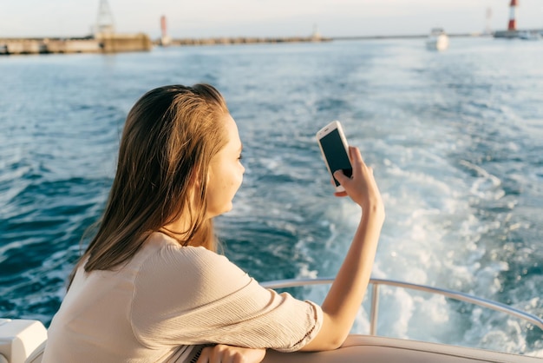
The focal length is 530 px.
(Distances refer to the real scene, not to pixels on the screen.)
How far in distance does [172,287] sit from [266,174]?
22.3ft

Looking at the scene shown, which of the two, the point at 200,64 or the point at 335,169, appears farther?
the point at 200,64

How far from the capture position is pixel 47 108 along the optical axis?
14.9 m

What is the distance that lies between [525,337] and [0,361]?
304cm

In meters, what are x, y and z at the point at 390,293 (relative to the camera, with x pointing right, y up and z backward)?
(0.87, -0.82, -3.87)

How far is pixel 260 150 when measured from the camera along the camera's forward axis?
29.2 feet

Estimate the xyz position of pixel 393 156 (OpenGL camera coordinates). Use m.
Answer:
(1.72, 0.35, -7.45)

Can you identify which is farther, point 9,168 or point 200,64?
point 200,64

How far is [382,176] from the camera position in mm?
6660

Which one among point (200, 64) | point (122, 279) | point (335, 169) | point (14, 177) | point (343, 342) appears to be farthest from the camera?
point (200, 64)

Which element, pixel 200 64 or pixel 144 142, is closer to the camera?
pixel 144 142

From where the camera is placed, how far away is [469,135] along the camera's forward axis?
8922 millimetres

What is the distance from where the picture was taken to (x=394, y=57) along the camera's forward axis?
26.5 metres

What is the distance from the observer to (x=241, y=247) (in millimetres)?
5152

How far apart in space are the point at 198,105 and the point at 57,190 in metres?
6.92

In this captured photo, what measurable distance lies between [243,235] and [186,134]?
4614mm

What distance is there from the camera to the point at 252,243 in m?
5.24

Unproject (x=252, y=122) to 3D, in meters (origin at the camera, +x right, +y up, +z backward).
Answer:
(-0.40, 1.28, -11.38)

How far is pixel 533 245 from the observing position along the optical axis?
4633mm

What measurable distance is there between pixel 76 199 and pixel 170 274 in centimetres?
656

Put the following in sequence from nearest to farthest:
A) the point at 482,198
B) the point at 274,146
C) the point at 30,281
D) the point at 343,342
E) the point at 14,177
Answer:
1. the point at 343,342
2. the point at 30,281
3. the point at 482,198
4. the point at 14,177
5. the point at 274,146

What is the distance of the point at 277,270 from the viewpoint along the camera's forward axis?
4648 mm

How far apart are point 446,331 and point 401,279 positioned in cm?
80
